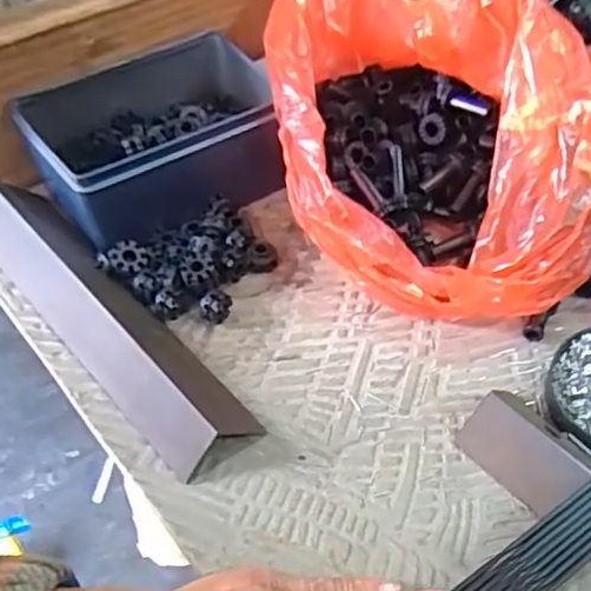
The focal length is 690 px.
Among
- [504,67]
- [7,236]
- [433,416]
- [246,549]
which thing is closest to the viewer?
[246,549]

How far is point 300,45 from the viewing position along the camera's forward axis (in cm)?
47.0

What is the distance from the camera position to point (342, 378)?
1.302 feet

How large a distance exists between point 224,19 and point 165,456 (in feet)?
1.02

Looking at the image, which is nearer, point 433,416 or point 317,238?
point 433,416

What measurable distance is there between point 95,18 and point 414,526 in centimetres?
36.0

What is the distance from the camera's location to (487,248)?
16.37 inches

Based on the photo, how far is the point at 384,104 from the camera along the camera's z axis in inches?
19.88

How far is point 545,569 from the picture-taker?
0.29 meters

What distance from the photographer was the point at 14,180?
20.25 inches

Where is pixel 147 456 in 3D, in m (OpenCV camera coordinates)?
(-0.076, 0.086, 0.373)

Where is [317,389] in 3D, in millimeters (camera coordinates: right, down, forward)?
(13, 54, 393)

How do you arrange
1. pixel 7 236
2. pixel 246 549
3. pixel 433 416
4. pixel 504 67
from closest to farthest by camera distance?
pixel 246 549, pixel 433 416, pixel 504 67, pixel 7 236

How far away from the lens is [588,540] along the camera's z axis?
292 millimetres

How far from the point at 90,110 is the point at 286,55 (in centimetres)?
14.2

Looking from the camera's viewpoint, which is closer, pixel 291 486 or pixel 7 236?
pixel 291 486

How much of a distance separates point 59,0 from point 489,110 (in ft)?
0.85

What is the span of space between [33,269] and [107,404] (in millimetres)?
106

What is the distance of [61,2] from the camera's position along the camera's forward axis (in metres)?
0.48

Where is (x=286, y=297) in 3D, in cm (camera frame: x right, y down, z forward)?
(-0.3, 0.4, 44.6)

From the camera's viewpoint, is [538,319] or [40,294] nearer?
[538,319]

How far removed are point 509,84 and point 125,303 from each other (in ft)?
0.84

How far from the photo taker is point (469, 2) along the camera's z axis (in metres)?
0.42
